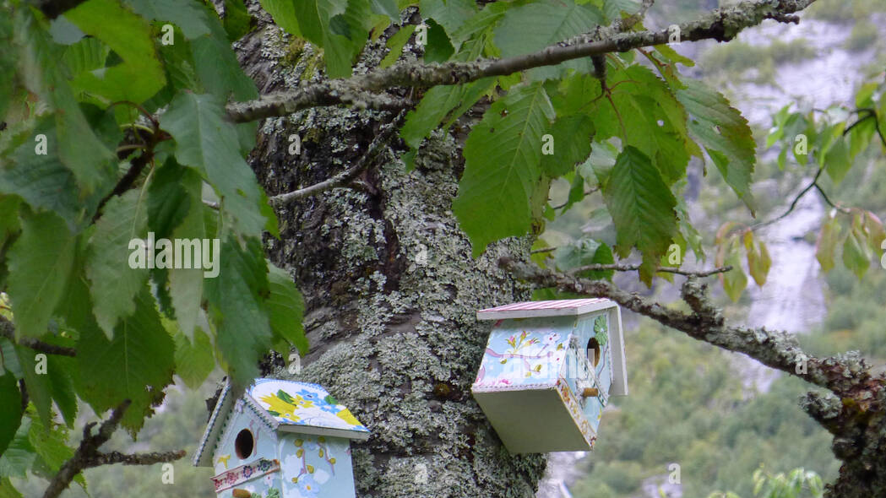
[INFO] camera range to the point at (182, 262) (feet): 3
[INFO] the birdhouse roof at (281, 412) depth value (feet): 5
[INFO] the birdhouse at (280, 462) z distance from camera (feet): 5
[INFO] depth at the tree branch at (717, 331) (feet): 4
